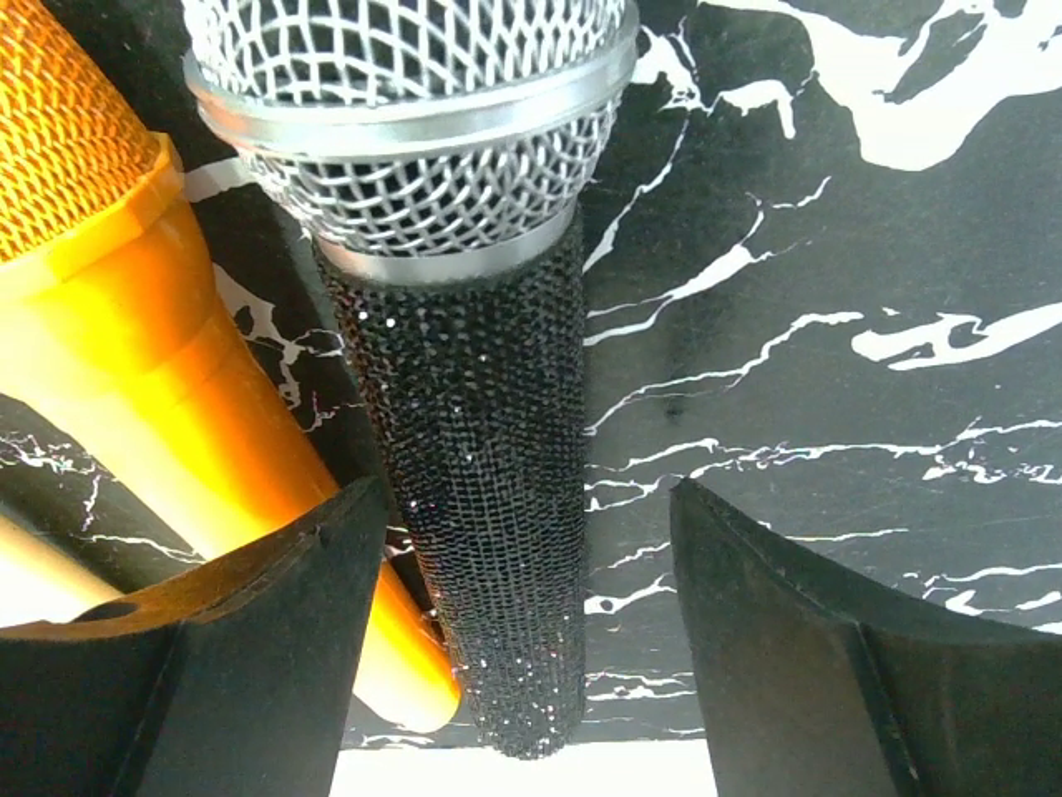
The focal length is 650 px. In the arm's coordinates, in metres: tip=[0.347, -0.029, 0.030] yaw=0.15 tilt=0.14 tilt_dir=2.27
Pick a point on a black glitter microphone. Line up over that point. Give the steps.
Black glitter microphone: at (482, 415)
Where the gripper would land: (525, 491)
Error right in the picture ≈ -0.005 m
Error up in the picture ≈ 0.040 m
Picture right, in the arm's axes = (cos(yaw), sin(yaw)) = (cos(0.15), sin(0.15)) = (0.989, 0.149)
Picture up, in the arm's axes = (-sin(yaw), cos(yaw)) = (-0.149, 0.989)
Move = error right × picture right + error up × picture up = -0.005 × (0.989, 0.149) + 0.040 × (-0.149, 0.989) = (-0.011, 0.039) m
Goal = tip + move = (0.347, -0.029) + (-0.011, 0.039) = (0.336, 0.010) m
Distance to move = √((-0.011)² + 0.039²) = 0.041 m
Lined up before the move (within 0.02 m)? 0.041 ≥ 0.02, so no
